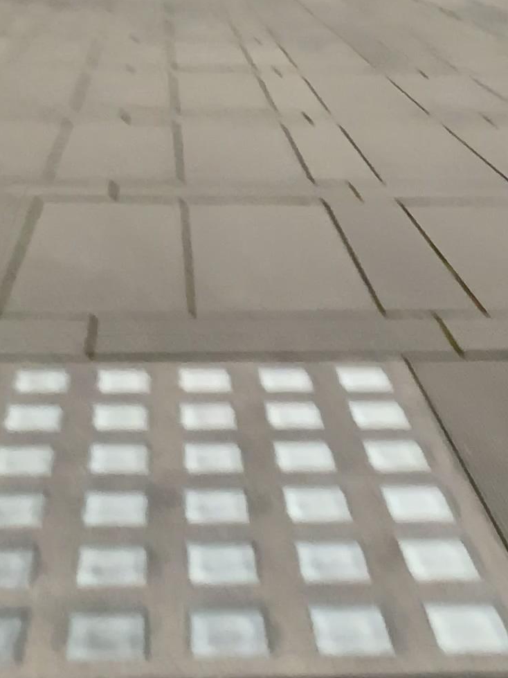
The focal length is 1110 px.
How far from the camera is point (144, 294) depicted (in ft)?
14.1

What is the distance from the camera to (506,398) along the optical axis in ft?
11.6

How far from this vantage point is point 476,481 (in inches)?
119

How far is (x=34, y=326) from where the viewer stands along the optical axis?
13.0 feet

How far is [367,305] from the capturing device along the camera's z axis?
428 centimetres

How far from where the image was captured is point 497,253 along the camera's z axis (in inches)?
190

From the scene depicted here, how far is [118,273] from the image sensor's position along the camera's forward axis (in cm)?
449
